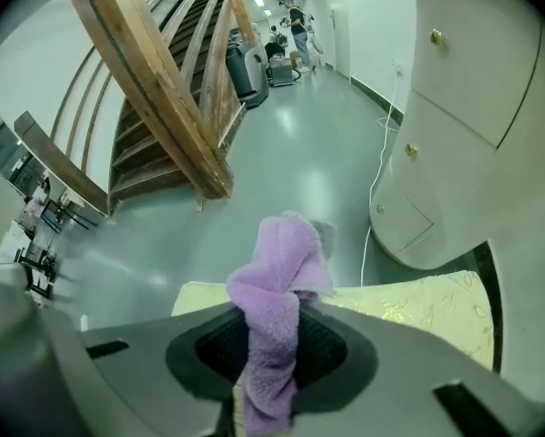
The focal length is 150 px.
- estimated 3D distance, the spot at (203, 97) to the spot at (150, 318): 128.6 cm.
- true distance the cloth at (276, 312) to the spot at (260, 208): 65.4 cm.
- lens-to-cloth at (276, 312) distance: 7.1 cm.
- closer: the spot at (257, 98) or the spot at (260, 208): The spot at (260, 208).
